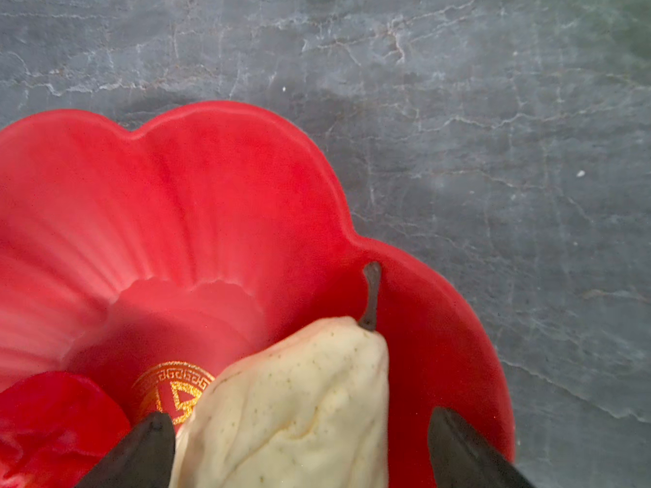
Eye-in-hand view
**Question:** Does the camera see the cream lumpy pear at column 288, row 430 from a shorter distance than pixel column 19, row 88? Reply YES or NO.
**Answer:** YES.

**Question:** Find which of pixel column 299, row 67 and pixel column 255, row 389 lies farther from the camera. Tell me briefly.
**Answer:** The more distant is pixel column 299, row 67.

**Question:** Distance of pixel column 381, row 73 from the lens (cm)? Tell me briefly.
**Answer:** About 16.0 centimetres.

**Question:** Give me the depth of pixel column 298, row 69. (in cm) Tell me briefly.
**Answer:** Maybe 16.4 centimetres.

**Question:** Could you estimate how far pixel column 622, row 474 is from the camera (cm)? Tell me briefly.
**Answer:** 13.5 centimetres or so.

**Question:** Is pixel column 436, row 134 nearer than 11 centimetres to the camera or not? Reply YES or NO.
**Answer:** NO.

